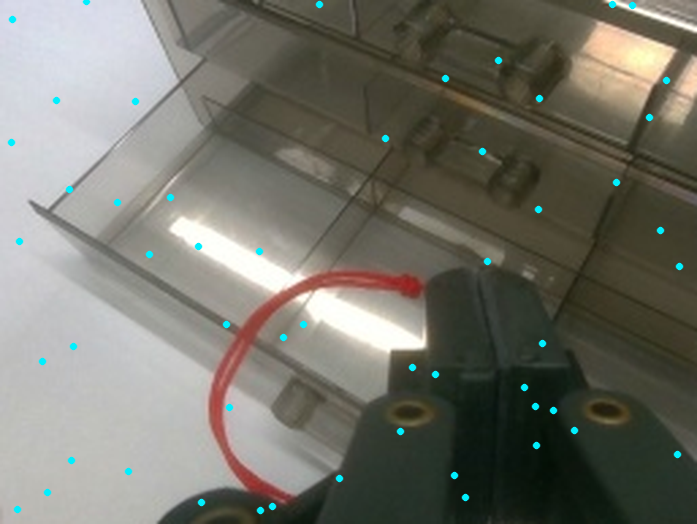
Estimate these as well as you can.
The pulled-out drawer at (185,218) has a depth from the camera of 22cm.
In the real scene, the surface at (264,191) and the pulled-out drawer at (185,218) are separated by 3cm, point to point.
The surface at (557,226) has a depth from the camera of 15cm.
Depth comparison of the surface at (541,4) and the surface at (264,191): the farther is the surface at (264,191).
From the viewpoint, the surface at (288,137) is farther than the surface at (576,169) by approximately 9cm.
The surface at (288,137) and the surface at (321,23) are 7cm apart.
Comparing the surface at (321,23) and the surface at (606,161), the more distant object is the surface at (321,23).
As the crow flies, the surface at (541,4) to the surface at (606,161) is 4cm.
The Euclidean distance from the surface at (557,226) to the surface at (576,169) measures 2cm.
